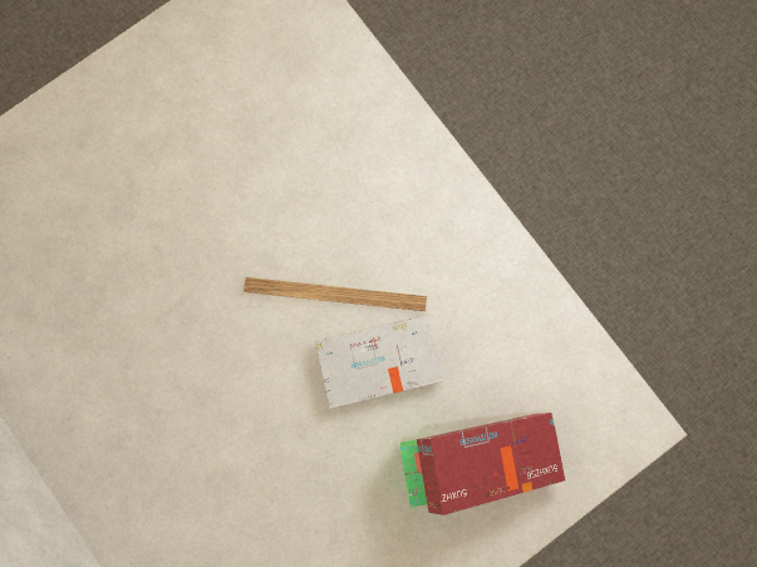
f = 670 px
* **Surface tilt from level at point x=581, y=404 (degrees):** 0°
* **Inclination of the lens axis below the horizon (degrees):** 81°
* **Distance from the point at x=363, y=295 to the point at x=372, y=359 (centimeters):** 10.5 centimeters
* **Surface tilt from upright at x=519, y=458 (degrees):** 63°
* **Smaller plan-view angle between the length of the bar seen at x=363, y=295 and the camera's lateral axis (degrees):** 6°
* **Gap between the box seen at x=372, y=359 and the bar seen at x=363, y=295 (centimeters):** 0.9 centimeters
